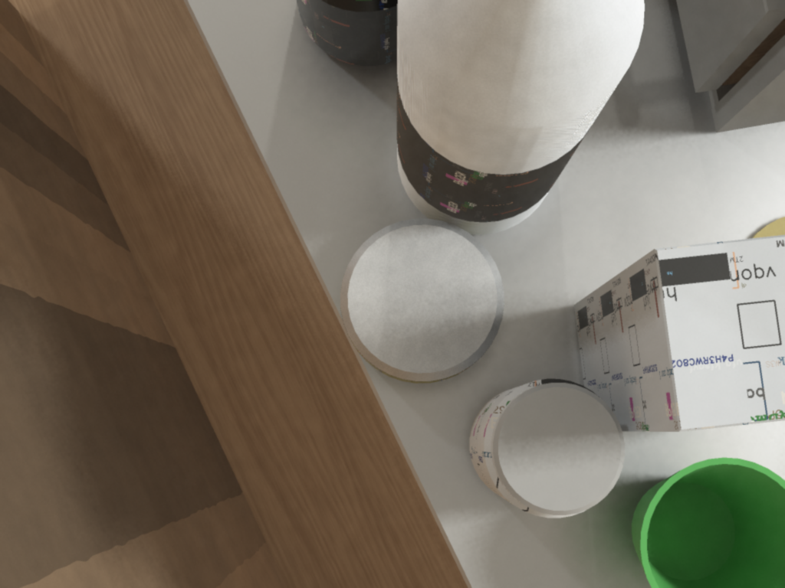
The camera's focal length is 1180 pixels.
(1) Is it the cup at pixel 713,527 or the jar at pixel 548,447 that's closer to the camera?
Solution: The jar.
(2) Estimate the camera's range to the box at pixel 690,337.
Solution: 43.8 cm.
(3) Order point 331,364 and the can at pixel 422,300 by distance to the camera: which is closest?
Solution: The can at pixel 422,300.
